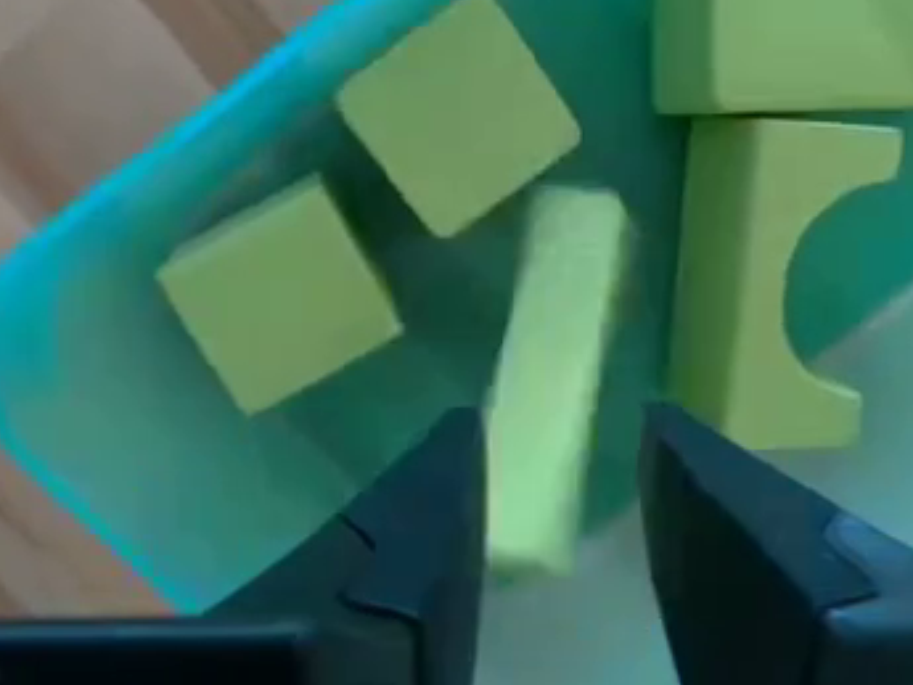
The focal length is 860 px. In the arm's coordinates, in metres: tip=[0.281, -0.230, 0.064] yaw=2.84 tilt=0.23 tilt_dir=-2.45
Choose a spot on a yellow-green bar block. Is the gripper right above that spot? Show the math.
Yellow-green bar block: at (549, 355)
Where the gripper would land: (539, 388)
Gap right in the image ≈ 0.003 m
Gap up in the image ≈ 0.004 m
Image right, in the arm's axes = (cos(yaw), sin(yaw)) = (cos(2.84), sin(2.84)) = (-0.955, 0.297)
Image up, in the arm's axes = (-sin(yaw), cos(yaw)) = (-0.297, -0.955)
Move = gap right · image right + gap up · image up = 0.003 · (-0.955, 0.297) + 0.004 · (-0.297, -0.955) = (-0.004, -0.003) m
Target = tip + move = (0.281, -0.230) + (-0.004, -0.003) = (0.277, -0.233) m
Length of the move = √((-0.004)² + (-0.003)²) = 0.005 m
Lined up (within 0.02 m)? 0.005 < 0.02, so yes
